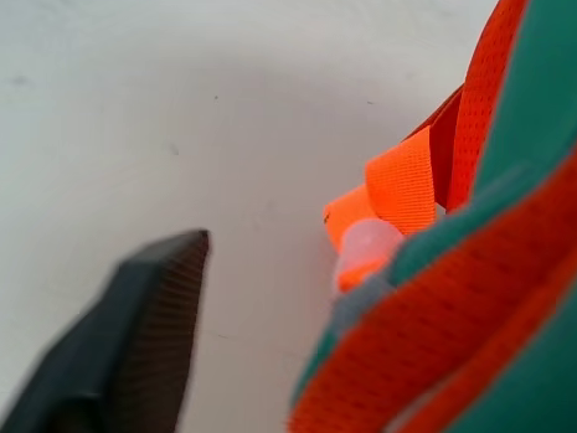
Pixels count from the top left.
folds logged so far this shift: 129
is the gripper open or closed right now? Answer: Can't tell, only one jaw clearly shows
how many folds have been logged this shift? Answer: 129 folds have been logged so far this shift.
Let me know the depth of the spot at (417, 362). Answer: about 6.7 centimetres
Would you say the point at (427, 179) is behind the point at (179, 273), depth-wise, from the camera's view? Answer: yes
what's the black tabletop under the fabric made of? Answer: The surface isn't black, it's a pale off-white, and the material isn't clear from the photo.
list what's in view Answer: teal and orange mesh fabric, bright orange strap, small pale pinkish piece, dark ribbed gripper finger, pale surface
